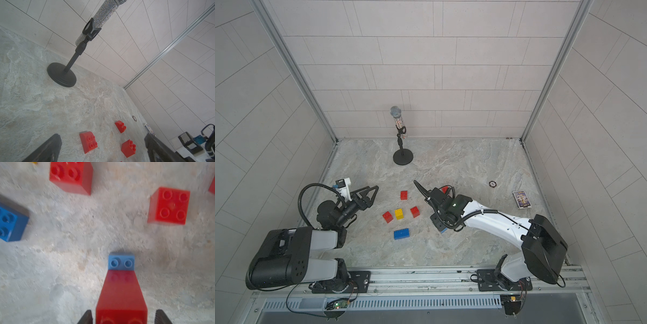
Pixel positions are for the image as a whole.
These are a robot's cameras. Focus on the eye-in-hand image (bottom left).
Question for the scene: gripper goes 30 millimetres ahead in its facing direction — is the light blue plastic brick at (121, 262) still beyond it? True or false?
true

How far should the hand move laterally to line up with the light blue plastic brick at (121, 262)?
left 5 millimetres

